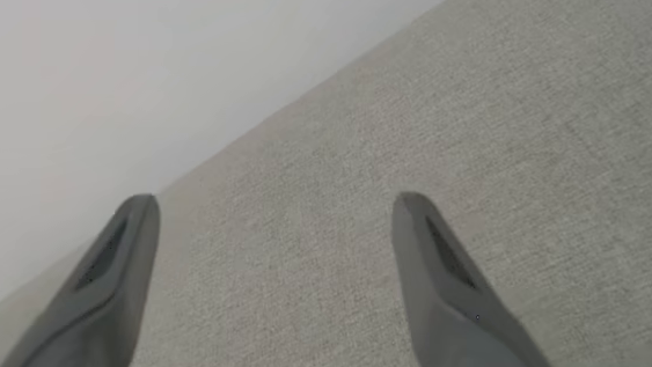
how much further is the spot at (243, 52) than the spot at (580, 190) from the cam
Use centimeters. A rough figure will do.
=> Roughly 35cm
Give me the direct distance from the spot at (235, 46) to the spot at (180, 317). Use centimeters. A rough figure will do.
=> Roughly 33cm
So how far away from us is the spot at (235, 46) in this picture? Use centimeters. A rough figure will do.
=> Roughly 58cm
